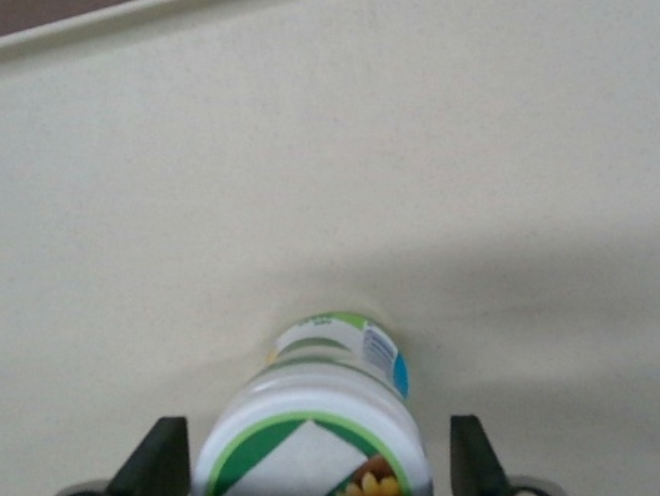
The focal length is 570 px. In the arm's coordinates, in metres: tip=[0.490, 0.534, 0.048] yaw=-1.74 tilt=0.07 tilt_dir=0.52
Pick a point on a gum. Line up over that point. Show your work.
Gum: at (315, 480)
Spot straight below the gripper: (321, 430)
Gap right in the image ≈ 0.002 m
Gap up in the image ≈ -0.001 m
Image right, in the arm's axes = (cos(yaw), sin(yaw)) = (cos(-1.74), sin(-1.74)) = (-0.168, -0.986)
Image up, in the arm's axes = (-sin(yaw), cos(yaw)) = (0.986, -0.168)
Move = gap right × image right + gap up × image up = 0.002 × (-0.168, -0.986) + (-0.001) × (0.986, -0.168) = (-0.001, -0.002) m
New position = tip + move = (0.490, 0.534) + (-0.001, -0.002) = (0.489, 0.532) m
Distance to move = √((-0.001)² + (-0.002)²) = 0.002 m
Lined up to begin with (within 0.02 m)? 0.002 < 0.02, so yes
